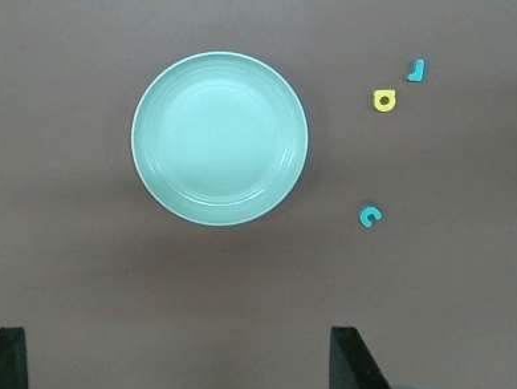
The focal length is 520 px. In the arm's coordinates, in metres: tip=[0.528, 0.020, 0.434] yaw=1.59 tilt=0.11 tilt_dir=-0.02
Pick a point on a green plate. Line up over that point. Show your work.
Green plate: at (218, 128)
Spot straight below the gripper: (204, 124)
Offset right in the image ≈ 0.015 m
Offset up in the image ≈ -0.005 m
Image right, in the arm's axes = (cos(yaw), sin(yaw)) = (cos(1.59), sin(1.59)) = (-0.019, 1.000)
Image up, in the arm's axes = (-sin(yaw), cos(yaw)) = (-1.000, -0.019)
Move = offset right · image right + offset up · image up = 0.015 · (-0.019, 1.000) + (-0.005) · (-1.000, -0.019) = (0.005, 0.015) m
New position = tip + move = (0.528, 0.020) + (0.005, 0.015) = (0.533, 0.035) m
Distance to move = √(0.005² + 0.015²) = 0.016 m
Lined up before the move (within 0.02 m)? 0.016 < 0.02, so yes
